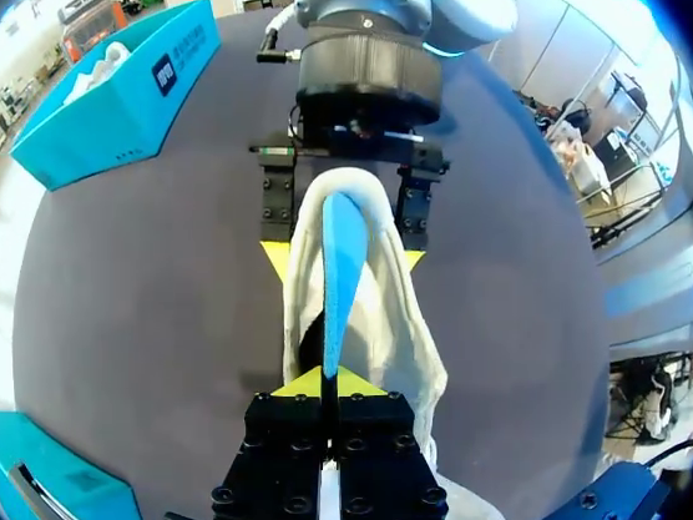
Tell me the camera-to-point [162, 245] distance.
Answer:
Approximately 8.9 inches.
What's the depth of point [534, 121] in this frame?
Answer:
Approximately 14.8 inches.
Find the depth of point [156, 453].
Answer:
Approximately 5.9 inches.
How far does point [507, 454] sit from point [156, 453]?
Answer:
Approximately 14.1 inches.
